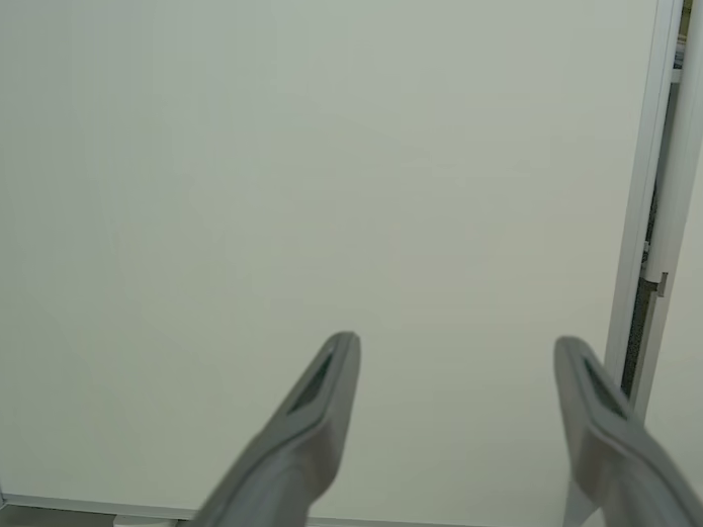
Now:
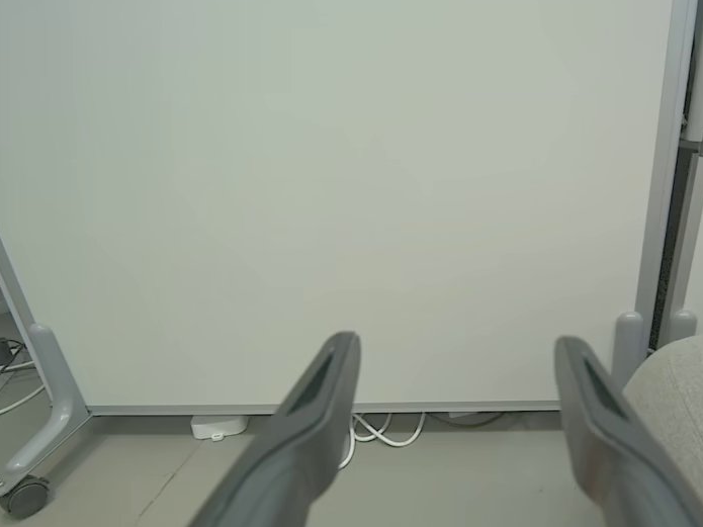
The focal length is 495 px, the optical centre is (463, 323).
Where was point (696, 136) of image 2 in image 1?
[655, 276]
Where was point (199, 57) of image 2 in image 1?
[176, 160]
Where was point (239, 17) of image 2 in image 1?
[221, 129]
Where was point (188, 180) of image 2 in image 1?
[148, 274]
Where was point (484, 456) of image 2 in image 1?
out of view
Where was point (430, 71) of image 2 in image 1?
[402, 196]
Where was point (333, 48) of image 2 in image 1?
[310, 166]
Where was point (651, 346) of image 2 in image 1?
hidden
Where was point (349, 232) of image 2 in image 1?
[307, 339]
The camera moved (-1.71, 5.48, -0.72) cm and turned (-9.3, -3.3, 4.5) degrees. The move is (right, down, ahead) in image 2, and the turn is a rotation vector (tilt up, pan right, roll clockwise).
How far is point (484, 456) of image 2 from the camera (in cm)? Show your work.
Same point in image 1: out of view, so can't triangulate
Depth ≈ 83.0 cm
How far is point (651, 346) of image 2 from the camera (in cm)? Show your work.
Same point in image 1: hidden, so can't triangulate
Depth ≈ 79.2 cm
